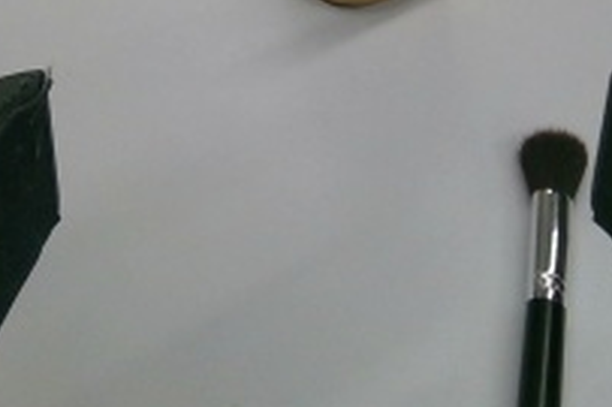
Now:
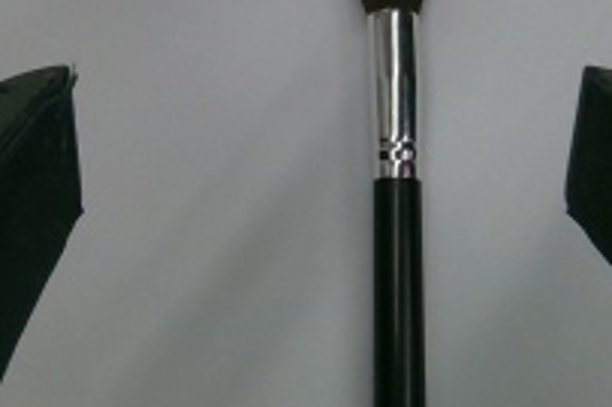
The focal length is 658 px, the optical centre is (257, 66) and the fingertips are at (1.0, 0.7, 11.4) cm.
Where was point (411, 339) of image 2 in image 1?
out of view
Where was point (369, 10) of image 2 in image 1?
[534, 190]
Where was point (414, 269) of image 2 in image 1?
[557, 369]
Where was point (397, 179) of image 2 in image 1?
[549, 300]
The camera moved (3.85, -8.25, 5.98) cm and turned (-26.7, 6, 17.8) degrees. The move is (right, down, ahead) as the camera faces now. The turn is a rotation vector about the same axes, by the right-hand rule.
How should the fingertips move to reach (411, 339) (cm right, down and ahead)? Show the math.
Match in image 1: out of view, so can't triangulate
Depth ≈ 14.9 cm
Right of the camera = (x − centre x) × depth ÷ focal length = (411 − 257) × 14.9 ÷ 658 = 3.5 cm
Down from the camera = (y − centre y) × depth ÷ focal length = (339 − 66) × 14.9 ÷ 658 = 6.2 cm
From the fingertips = (right, down, depth) − fingertips = (3.5, 6.2, 14.9) − (1.0, 0.7, 11.4) = (2.5, 5.5, 3.5) cm
Is that point where the fingertips would close? no
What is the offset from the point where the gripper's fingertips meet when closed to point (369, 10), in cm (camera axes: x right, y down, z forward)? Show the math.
Match in image 1: (534, 190)
Lens distortion: small
With the camera's turn undone = (534, 190) rotated by (26.7, -6, -17.8) degrees = (444, -200)
Parallax in y = -200 − 10 = -210 px
Pixels from centre = -200 − 66 = -266 px
Depth = (focal length × move down − pixels from centre × move ahead) ÷ parallax = (658 × (-8.25) − (-266) × 5.98) ÷ (-210) = (-5428.5 − (-1590.68)) ÷ (-210) = -3837.82 ÷ (-210) = 18.3 cm
Right of the camera = (x − centre x) × depth ÷ focal length = (369 − 257) × 18.3 ÷ 658 = 3.1 cm
Down from the camera = (y − centre y) × depth ÷ focal length = (10 − 66) × 18.3 ÷ 658 = -1.6 cm
From the fingertips = (right, down, depth) − fingertips = (3.1, -1.6, 18.3) − (1.0, 0.7, 11.4) = (2.1, -2.3, 6.9) cm
Is that point where the fingertips would close? no
